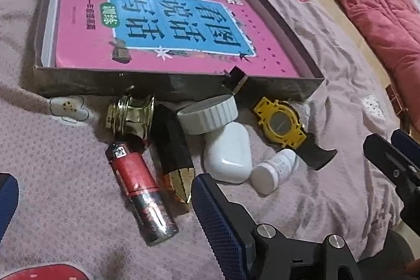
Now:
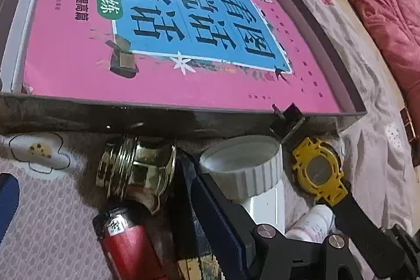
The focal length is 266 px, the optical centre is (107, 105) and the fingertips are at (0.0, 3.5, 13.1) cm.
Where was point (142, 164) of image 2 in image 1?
[133, 107]
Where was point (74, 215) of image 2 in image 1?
[92, 146]
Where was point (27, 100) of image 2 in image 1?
[61, 71]
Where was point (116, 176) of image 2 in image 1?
[118, 119]
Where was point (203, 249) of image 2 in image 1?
[181, 163]
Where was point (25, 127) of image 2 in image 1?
[59, 92]
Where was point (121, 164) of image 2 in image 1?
[120, 110]
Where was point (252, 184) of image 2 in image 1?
[210, 119]
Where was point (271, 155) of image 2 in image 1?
[223, 100]
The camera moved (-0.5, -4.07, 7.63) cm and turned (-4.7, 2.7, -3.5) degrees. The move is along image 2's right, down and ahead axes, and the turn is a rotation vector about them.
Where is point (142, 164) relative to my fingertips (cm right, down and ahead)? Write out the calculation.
Match in image 1: (133, 107)
Lens distortion: small
Corrected for the turn = (133, 107) rotated by (4.7, -2.7, 3.5) degrees = (121, 86)
Shift in y = 86 - 164 = -78 px
Pixels from centre = 86 - 105 = -19 px
Depth = (focal length * move down - pixels from centre * move ahead) / shift = (266 * (-4.07) - (-19) * 7.63) / (-78) = (-1082.62 - (-144.97)) / (-78) = -937.65 / (-78) = 12.0 cm
Right of the camera = (x - centre x) * depth / focal length = (142 - 107) * 12.0 / 266 = 1.6 cm
Down from the camera = (y - centre y) * depth / focal length = (164 - 105) * 12.0 / 266 = 2.7 cm
Offset = (right, down, depth) - fingertips = (1.6, 2.7, 12.0) - (0.0, 3.5, 13.1) = (1.6, -0.8, -1.1) cm
Would the fingertips close on that exact spot? maybe
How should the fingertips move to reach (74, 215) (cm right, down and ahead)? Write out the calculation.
Match in image 1: (92, 146)
Lens distortion: small
Corrected for the turn = (92, 146) rotated by (4.7, -2.7, 3.5) degrees = (78, 123)
Shift in y = 123 - 215 = -92 px
Pixels from centre = 123 - 105 = 18 px
Depth = (focal length * move down - pixels from centre * move ahead) / shift = (266 * (-4.07) - 18 * 7.63) / (-92) = (-1082.62 - 137.34) / (-92) = -1219.96 / (-92) = 13.3 cm
Right of the camera ~ -1.7 cm
Down from the camera ~ 5.8 cm
Offset = (right, down, depth) - fingertips = (-1.7, 5.8, 13.3) - (0.0, 3.5, 13.1) = (-1.7, 2.3, 0.2) cm
Would the fingertips close on that exact spot? no
